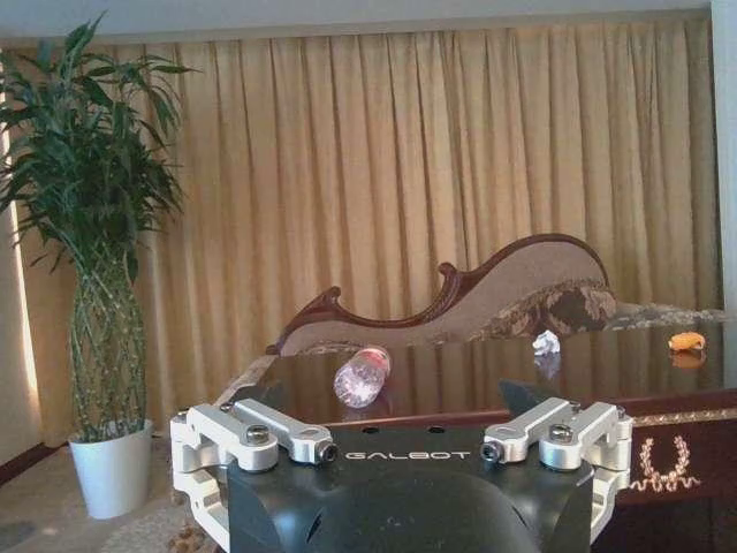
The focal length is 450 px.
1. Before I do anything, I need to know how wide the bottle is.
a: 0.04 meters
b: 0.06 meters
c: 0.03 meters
b
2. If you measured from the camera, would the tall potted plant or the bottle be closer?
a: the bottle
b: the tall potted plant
a
